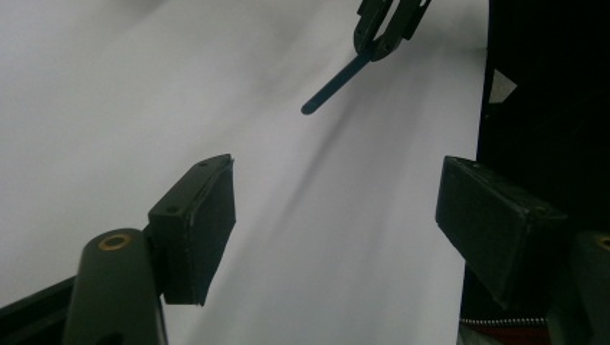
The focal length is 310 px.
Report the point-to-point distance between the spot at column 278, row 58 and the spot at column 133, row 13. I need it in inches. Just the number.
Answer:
4.1
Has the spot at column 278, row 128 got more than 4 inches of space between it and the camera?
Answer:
Yes.
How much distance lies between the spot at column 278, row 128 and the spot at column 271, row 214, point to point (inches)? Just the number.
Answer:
2.5
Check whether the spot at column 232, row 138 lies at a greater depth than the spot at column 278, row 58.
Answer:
No.
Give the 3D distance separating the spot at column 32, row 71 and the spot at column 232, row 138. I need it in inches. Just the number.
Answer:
4.6
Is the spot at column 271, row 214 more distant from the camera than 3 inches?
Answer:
Yes.
